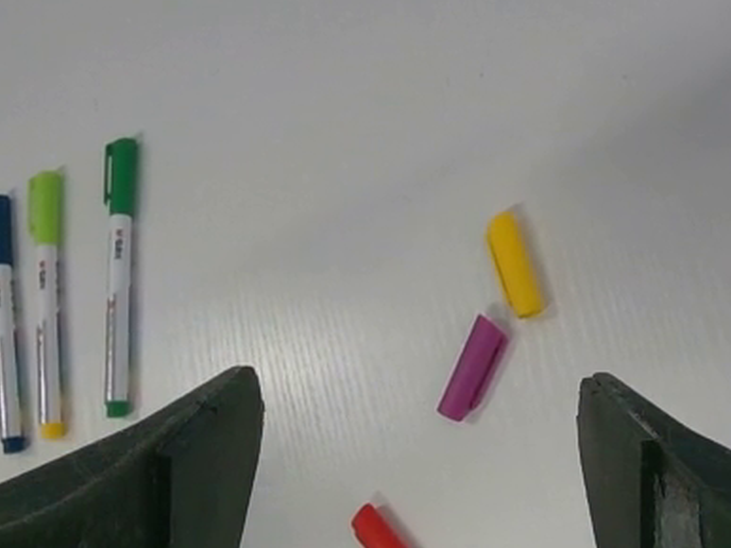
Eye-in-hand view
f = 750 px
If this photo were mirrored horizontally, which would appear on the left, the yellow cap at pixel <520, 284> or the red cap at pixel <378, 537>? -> the yellow cap
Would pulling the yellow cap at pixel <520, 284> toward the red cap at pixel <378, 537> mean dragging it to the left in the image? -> yes
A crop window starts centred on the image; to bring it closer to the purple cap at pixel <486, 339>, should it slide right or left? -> right
